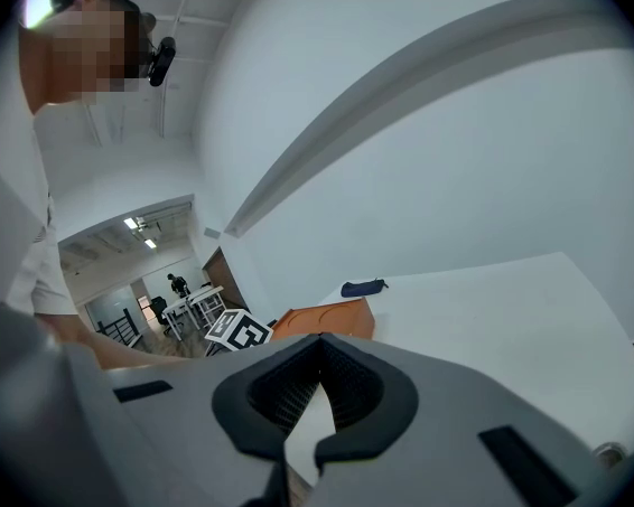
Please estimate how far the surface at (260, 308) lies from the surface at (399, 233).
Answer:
210.9 cm or so.
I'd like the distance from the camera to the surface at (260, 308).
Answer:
It's 226.0 cm away.
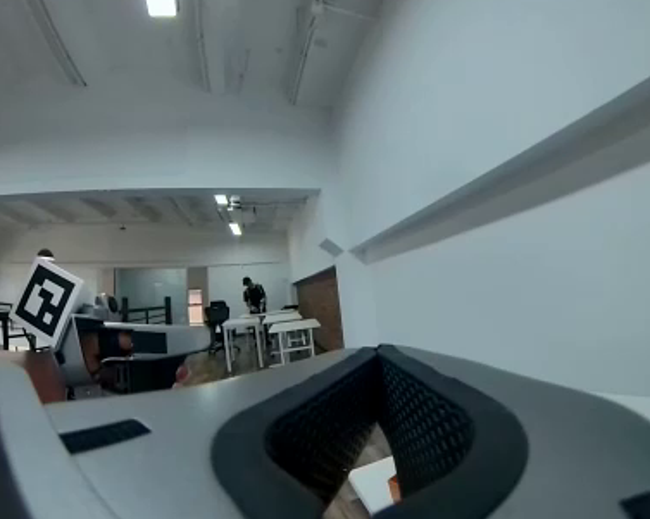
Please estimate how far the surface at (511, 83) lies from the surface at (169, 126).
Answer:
288.1 cm or so.
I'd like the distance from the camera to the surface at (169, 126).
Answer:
It's 230.9 cm away.
